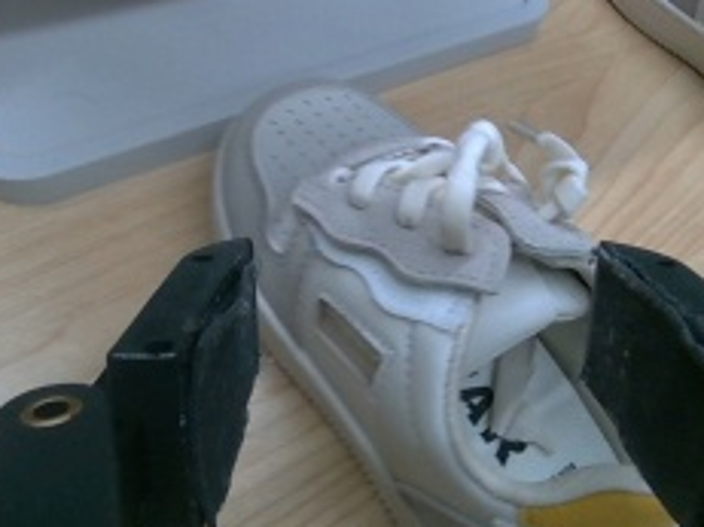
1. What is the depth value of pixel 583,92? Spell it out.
Twenty-eight centimetres.
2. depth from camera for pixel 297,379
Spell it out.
Eighteen centimetres.
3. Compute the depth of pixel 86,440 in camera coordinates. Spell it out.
Six centimetres.
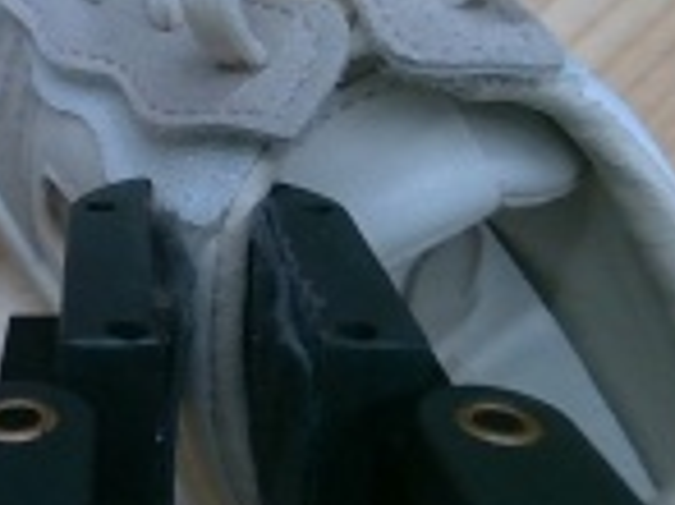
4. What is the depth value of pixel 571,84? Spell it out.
Eleven centimetres.
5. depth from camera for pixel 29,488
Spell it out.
Six centimetres.
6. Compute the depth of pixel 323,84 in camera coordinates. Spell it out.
Eleven centimetres.
